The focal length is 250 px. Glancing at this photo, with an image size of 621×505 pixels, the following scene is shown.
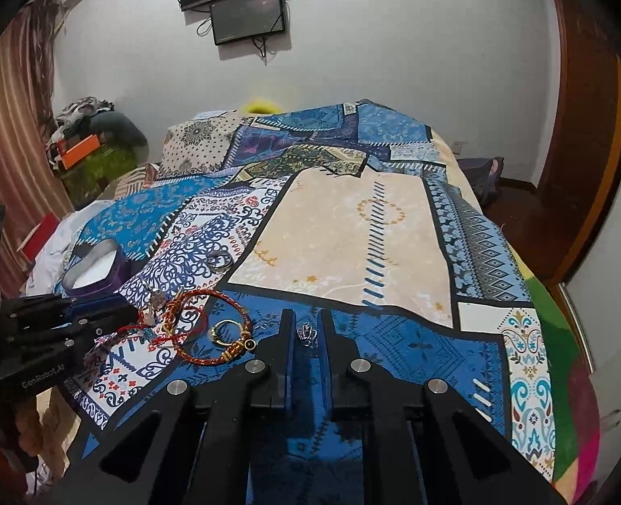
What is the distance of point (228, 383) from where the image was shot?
6.6cm

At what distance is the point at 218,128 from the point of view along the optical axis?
1.940ft

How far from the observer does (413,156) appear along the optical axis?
0.50 meters

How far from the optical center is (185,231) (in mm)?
293

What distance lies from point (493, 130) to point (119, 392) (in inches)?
77.74

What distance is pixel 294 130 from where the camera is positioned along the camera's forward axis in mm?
654

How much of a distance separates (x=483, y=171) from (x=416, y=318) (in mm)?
1478

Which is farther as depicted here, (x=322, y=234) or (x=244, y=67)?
(x=244, y=67)

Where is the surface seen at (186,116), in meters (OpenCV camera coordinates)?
(-0.785, -0.878, 1.294)

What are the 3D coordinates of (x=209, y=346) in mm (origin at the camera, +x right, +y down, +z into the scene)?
(-59, 55, 131)

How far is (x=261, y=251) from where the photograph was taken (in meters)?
0.20

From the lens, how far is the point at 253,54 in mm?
1042

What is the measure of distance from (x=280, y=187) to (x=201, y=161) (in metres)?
0.40

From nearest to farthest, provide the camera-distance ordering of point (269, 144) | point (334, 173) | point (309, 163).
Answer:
point (334, 173)
point (309, 163)
point (269, 144)

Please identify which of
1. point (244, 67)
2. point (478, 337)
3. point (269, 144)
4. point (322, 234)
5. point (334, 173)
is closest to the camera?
point (478, 337)

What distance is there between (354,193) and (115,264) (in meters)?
0.29

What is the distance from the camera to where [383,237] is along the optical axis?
223mm

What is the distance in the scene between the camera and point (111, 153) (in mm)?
1173

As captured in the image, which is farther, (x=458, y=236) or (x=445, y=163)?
(x=445, y=163)

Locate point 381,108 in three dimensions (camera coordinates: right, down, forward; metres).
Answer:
(0.220, -0.438, 0.652)

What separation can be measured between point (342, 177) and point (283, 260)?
176 mm

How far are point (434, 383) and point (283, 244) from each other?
0.17 meters
